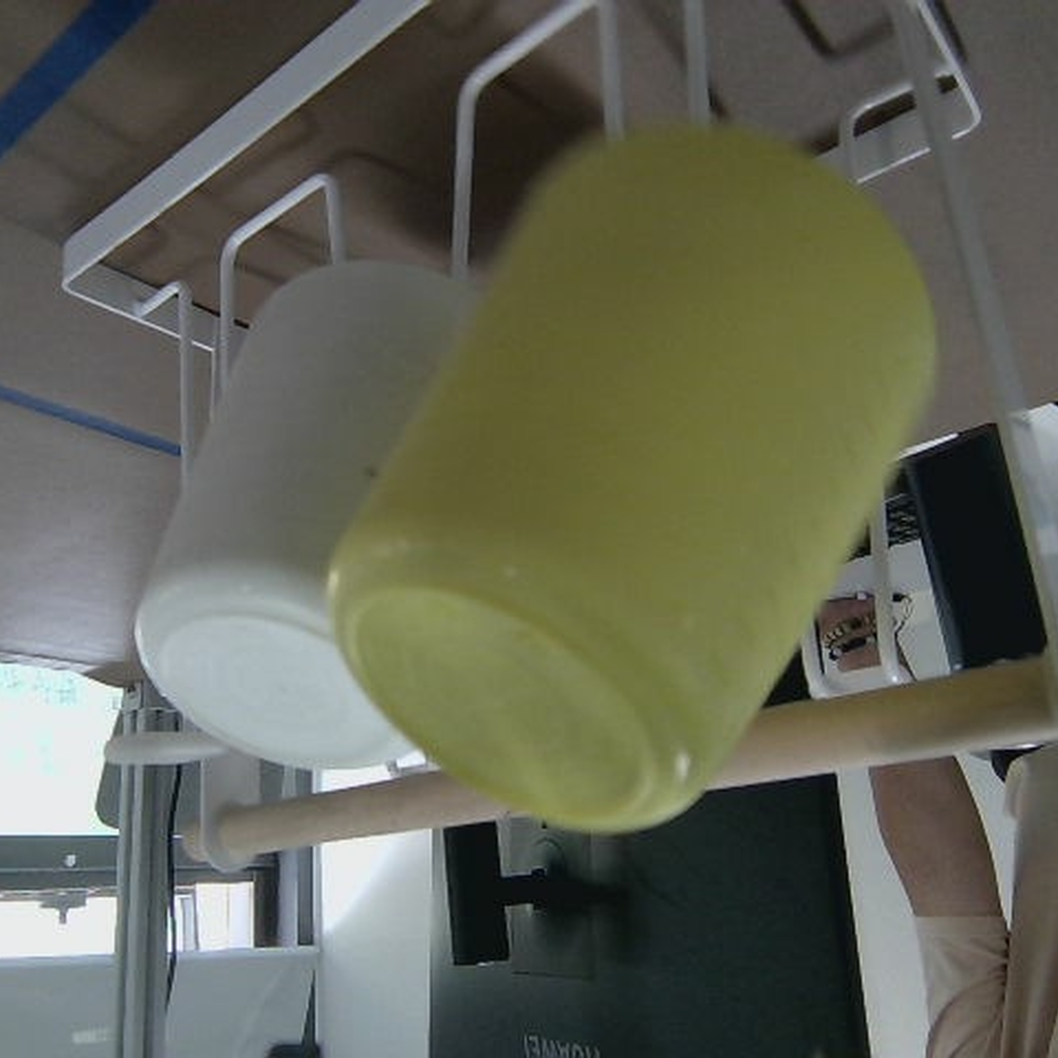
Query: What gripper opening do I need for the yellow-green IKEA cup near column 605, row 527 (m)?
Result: approximately 0.063 meters
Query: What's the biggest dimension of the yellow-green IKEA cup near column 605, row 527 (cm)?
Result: approximately 10.6 centimeters
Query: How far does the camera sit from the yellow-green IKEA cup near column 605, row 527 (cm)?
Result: approximately 12.5 centimeters
